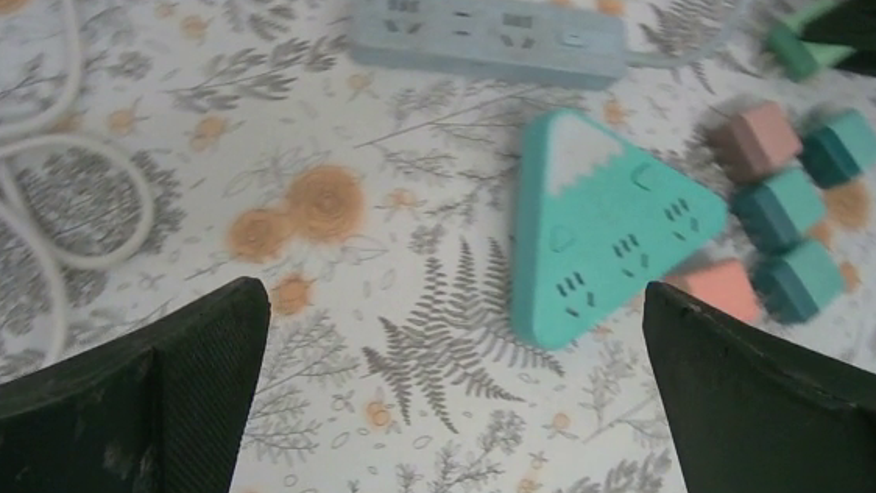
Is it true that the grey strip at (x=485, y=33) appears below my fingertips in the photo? No.
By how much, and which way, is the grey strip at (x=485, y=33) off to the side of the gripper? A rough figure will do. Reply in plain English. It's 2 centimetres right.
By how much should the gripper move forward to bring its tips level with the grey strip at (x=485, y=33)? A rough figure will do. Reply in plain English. The grey strip at (x=485, y=33) is 24 centimetres ahead.
